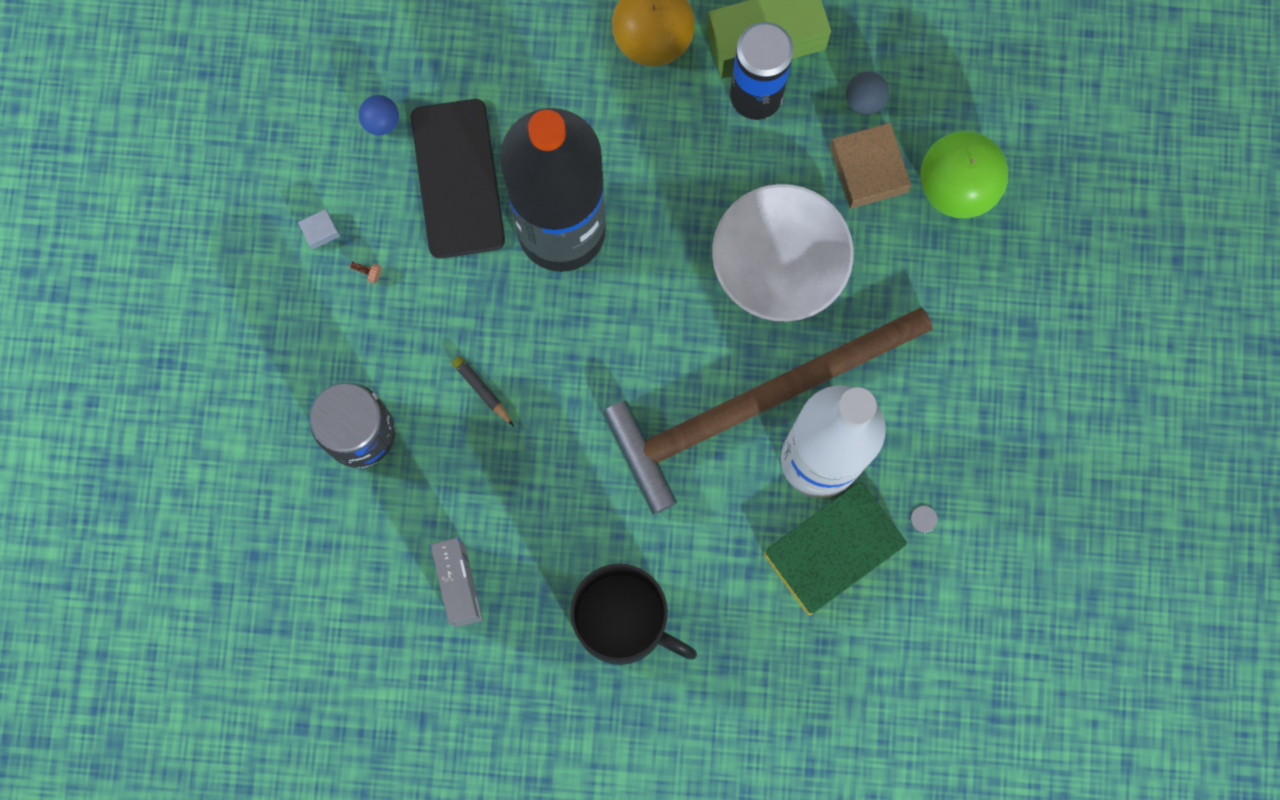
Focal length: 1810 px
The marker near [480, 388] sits 1.75 metres from the camera.
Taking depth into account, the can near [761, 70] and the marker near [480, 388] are 0.40 metres apart.
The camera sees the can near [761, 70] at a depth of 1.68 metres.
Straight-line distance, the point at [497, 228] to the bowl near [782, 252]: 0.28 metres.
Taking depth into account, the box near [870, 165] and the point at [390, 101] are 0.48 metres apart.
